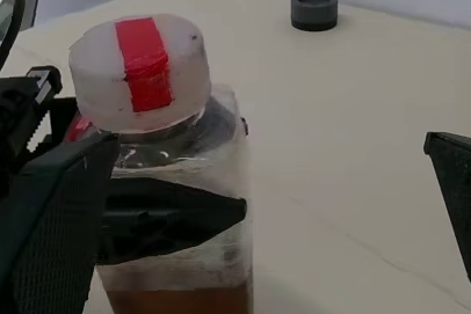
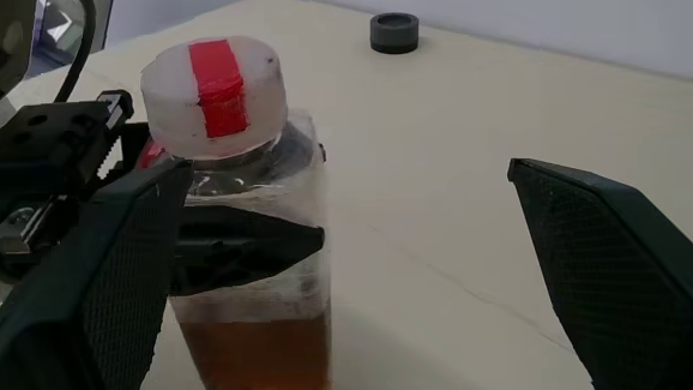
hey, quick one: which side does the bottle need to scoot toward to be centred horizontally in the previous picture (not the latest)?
Right.

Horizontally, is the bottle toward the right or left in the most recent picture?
Left.

